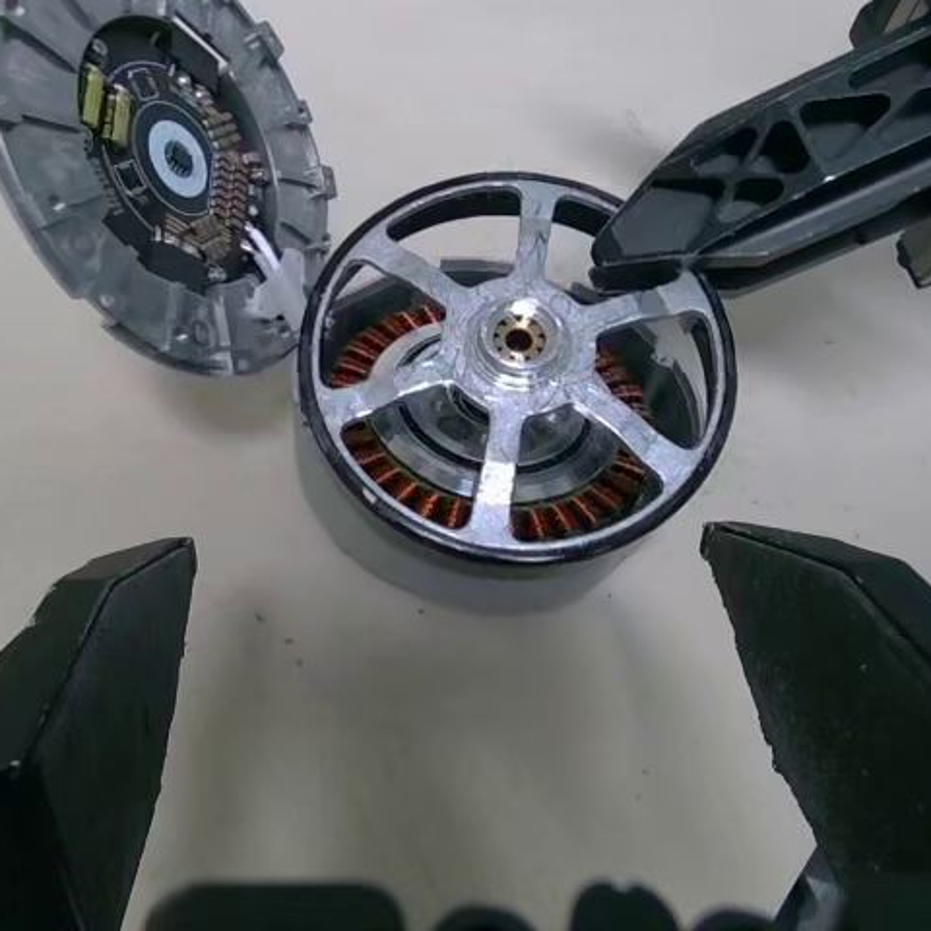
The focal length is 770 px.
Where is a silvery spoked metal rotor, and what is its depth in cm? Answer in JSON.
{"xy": [514, 350], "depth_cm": 14.2}
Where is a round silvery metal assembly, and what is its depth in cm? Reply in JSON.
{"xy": [150, 144], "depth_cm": 14.3}
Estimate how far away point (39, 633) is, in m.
0.072
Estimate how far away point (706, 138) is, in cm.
13.0
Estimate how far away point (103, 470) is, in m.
0.169
